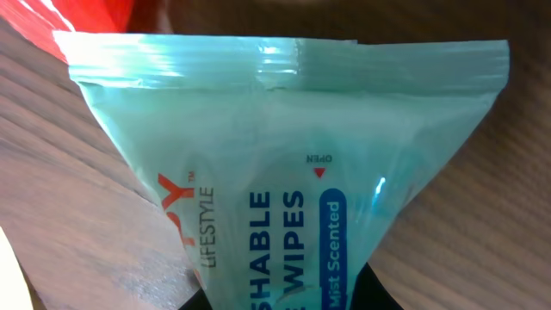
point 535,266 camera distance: 10 cm
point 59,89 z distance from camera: 9 cm
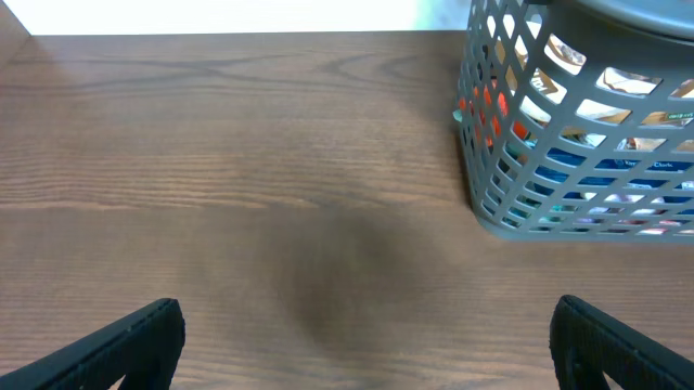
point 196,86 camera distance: 53 cm
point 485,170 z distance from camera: 33 cm
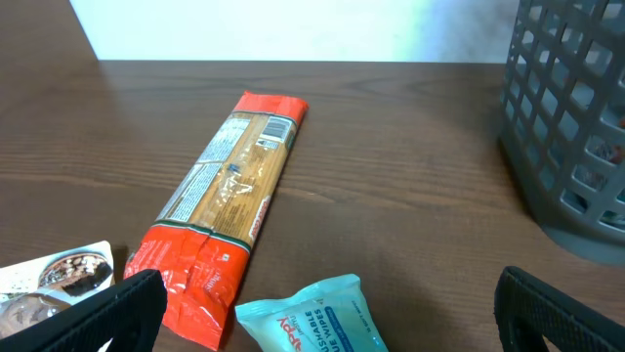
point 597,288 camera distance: 22 cm
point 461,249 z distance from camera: 26 cm
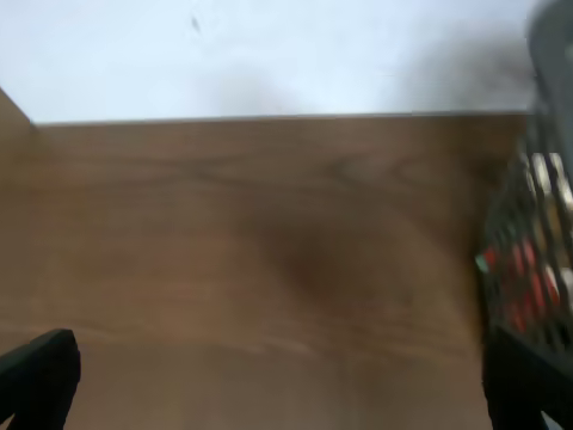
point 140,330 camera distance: 46 cm
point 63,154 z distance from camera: 62 cm
